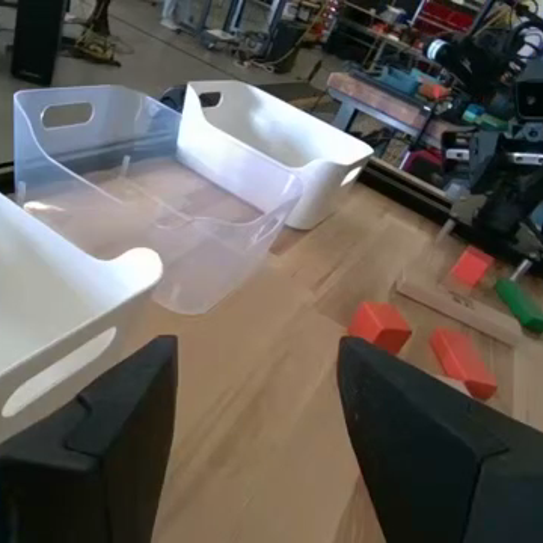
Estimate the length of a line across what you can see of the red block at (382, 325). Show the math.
True size: about 4.0 cm
Endpoints: (356, 313), (409, 337)
Apparent size = sqrt((409 - 356)^2 + (337 - 313)^2) = 58 px
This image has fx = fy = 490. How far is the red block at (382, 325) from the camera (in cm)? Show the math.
Depth = focal length * true size / apparent size = 490 * 4.0 / 58 = 33.8 cm
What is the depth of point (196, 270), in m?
0.306
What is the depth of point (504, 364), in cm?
42.0
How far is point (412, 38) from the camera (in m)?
4.463
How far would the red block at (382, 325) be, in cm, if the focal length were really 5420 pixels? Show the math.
Depth = focal length * true size / apparent size = 5420 * 4.0 / 58 = 373.8 cm
